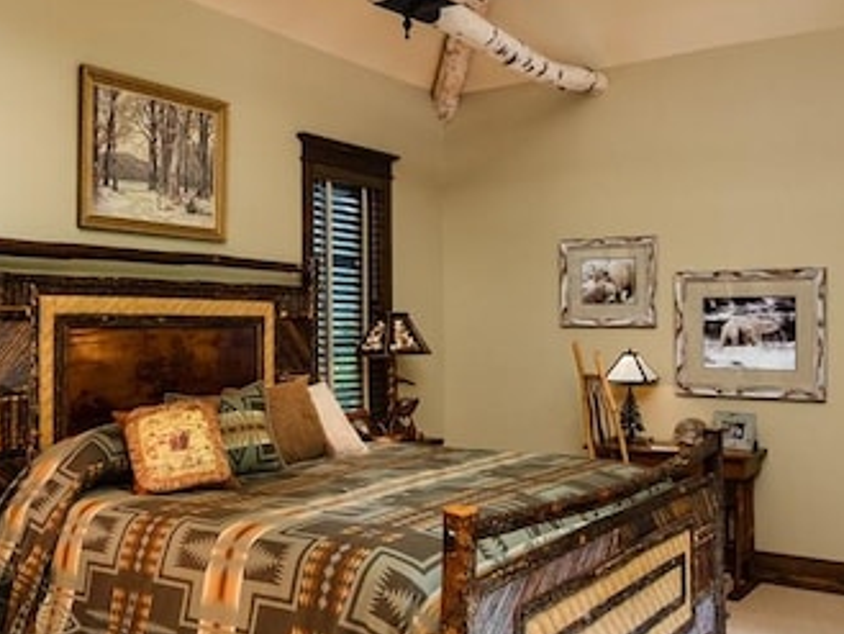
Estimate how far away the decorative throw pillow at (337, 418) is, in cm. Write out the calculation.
Opposite edges: (309, 385), (354, 454)
True size ≈ 42.3 cm
Size in the image = √((354 - 309)² + (454 - 385)²) = 82 px
Focal length ≈ 890 px
Depth = focal length × true size / size in the image = 890 × 42.3 / 82 = 459.1 cm
